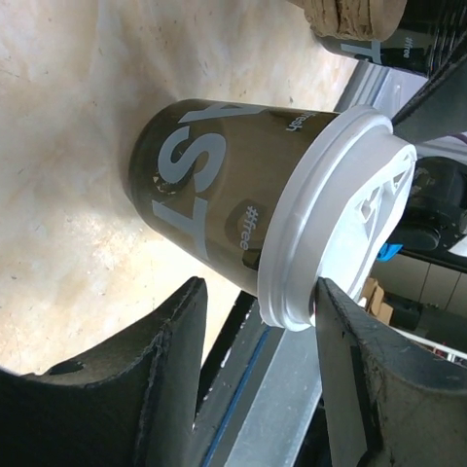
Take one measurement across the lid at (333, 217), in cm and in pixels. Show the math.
Actual size: about 8.5 cm
Opposite edges: (276, 325), (388, 118)
Size in the image = sqrt((388 - 276)^2 + (325 - 118)^2) = 235 px
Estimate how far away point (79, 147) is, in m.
0.16
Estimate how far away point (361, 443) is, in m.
0.08
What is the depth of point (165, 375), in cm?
8.3
